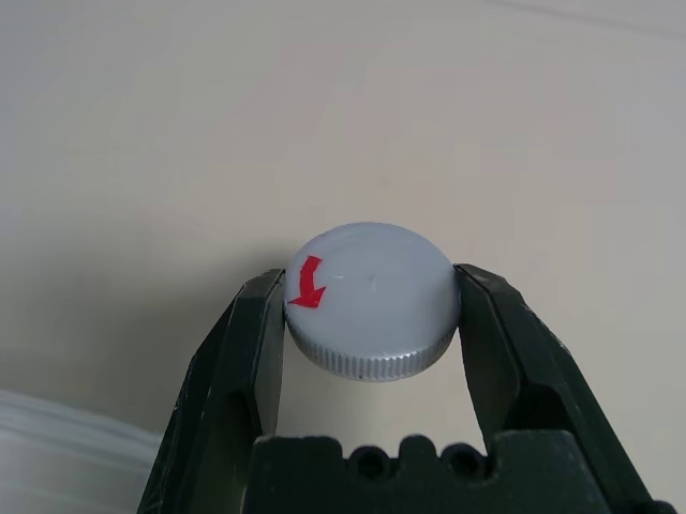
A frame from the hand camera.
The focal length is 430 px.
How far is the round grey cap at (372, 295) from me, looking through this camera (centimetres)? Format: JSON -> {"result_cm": 11.3}
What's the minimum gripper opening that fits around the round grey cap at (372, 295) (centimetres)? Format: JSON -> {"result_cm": 4.7}
